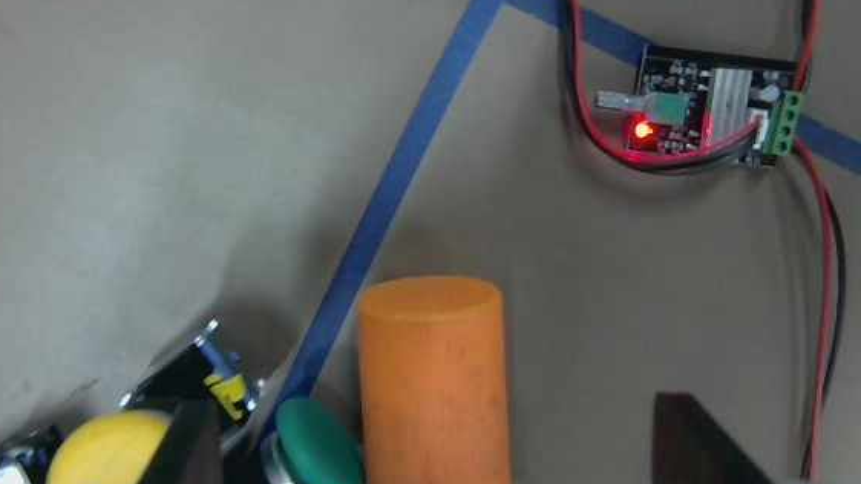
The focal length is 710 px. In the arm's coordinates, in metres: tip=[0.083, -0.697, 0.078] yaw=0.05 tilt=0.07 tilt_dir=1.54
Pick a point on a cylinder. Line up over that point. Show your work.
Cylinder: at (429, 331)
Going straight down, the gripper lands at: (417, 349)
Offset right in the picture ≈ 0.003 m
Offset up in the picture ≈ 0.005 m
Picture right, in the arm's axes = (cos(yaw), sin(yaw)) = (cos(0.05), sin(0.05)) = (0.999, 0.050)
Picture up, in the arm's axes = (-sin(yaw), cos(yaw)) = (-0.050, 0.999)
Move = offset right · picture right + offset up · picture up = 0.003 · (0.999, 0.050) + 0.005 · (-0.050, 0.999) = (0.003, 0.005) m
New position = tip + move = (0.083, -0.697) + (0.003, 0.005) = (0.086, -0.692) m
Length of the move = √(0.003² + 0.005²) = 0.006 m
Lined up before moving (within 0.02 m)? 0.006 < 0.02, so yes
